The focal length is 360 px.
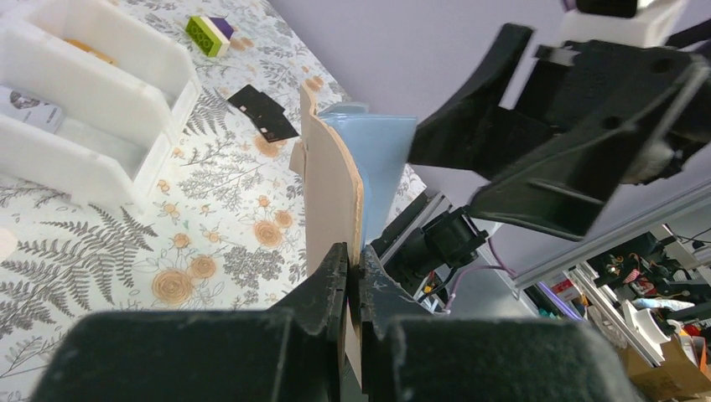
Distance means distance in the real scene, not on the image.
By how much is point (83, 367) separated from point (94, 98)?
0.461m

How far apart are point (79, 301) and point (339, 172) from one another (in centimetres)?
31.3

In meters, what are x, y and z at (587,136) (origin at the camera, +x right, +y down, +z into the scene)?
(0.111, -0.033, 0.172)

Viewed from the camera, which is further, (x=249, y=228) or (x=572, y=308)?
(x=572, y=308)

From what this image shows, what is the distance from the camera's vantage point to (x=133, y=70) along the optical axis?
47.6 cm

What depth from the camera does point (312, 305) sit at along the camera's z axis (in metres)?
0.081

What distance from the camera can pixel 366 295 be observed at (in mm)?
89

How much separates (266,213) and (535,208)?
1.296 ft

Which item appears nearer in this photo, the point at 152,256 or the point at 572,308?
the point at 152,256

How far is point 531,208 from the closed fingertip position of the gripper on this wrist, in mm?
101

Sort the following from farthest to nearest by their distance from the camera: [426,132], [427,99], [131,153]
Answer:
1. [427,99]
2. [131,153]
3. [426,132]

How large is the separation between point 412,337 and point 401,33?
894 millimetres

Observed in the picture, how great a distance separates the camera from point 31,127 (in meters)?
0.297

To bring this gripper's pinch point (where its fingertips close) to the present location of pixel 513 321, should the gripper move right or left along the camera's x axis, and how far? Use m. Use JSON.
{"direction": "right", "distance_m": 0.017}

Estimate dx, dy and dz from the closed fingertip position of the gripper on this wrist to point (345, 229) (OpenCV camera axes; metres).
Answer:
(-0.002, -0.010, -0.017)

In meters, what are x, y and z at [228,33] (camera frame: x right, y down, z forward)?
(-0.238, -0.318, 0.662)

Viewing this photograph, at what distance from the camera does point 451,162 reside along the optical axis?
24.7 centimetres

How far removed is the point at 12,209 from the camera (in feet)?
1.061

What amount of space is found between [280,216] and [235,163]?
0.338 ft

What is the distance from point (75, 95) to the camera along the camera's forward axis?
383 millimetres

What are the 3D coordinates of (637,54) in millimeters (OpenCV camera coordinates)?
(145, -78, 184)

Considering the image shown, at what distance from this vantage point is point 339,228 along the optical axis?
0.464 feet

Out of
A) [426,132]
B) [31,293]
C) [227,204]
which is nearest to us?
[426,132]

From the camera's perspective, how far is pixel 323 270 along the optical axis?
0.108m

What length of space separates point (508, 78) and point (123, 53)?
1.562 feet

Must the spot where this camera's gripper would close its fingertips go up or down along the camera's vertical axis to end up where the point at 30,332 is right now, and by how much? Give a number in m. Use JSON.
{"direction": "down", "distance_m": 0.083}

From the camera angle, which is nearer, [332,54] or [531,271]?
[531,271]
